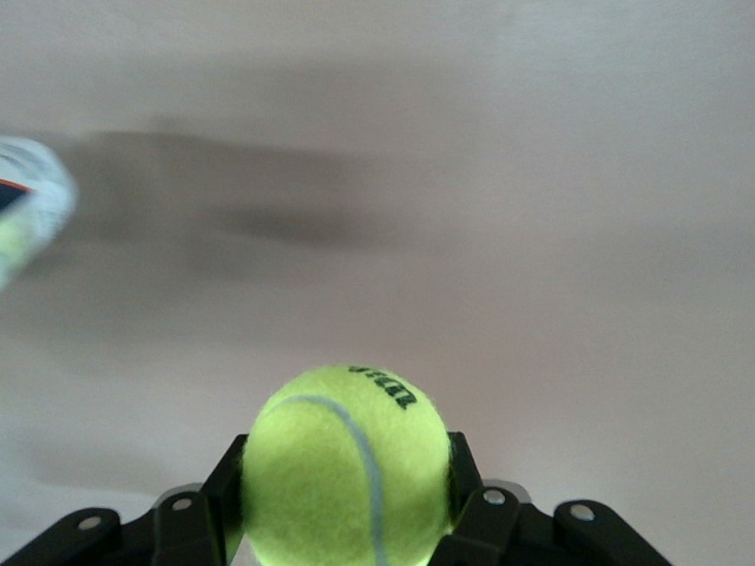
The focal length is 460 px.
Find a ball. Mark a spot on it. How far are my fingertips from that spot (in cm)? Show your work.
Where the fingertips would meet: pixel (350, 451), depth ≈ 16.4 cm
Ball: pixel (347, 456), depth ≈ 11.6 cm
Forward = object depth - fingertip depth = 11.6 - 16.4 = -4.8 cm
Right of the fingertips ≈ 0.2 cm
Down from the fingertips ≈ -1.6 cm
Distance = sqrt(forward^2 + right^2 + down^2) = sqrt((-4.8)^2 + 0.2^2 + (-1.6)^2) = 5.1 cm
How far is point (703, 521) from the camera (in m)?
0.49
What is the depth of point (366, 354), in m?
0.44
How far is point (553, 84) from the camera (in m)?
0.32
